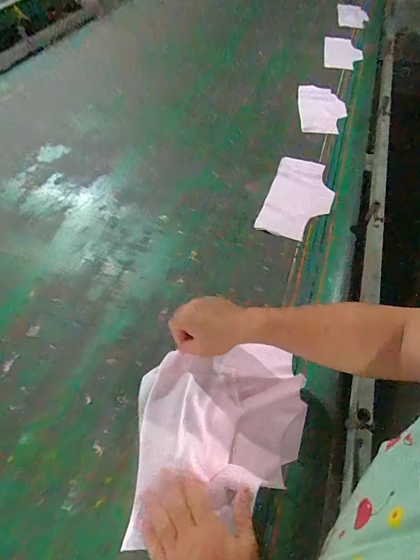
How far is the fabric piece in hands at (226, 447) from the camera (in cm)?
53.8
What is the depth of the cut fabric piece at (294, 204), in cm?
87.5
